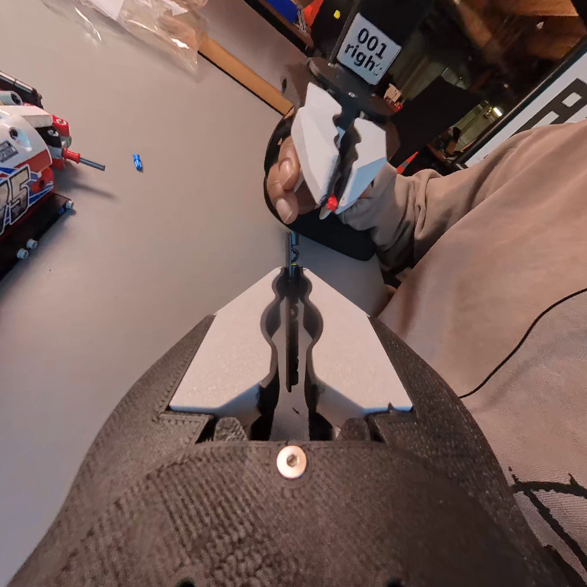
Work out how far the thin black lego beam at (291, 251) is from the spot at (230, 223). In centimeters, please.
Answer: 13.9 centimeters
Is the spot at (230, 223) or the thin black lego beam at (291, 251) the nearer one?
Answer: the thin black lego beam at (291, 251)
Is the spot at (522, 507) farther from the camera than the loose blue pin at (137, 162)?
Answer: no
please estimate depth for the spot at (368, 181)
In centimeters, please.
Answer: 14.1 centimeters
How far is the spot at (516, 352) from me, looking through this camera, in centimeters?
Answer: 18.0 centimeters
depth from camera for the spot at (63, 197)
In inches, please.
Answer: 6.3 inches
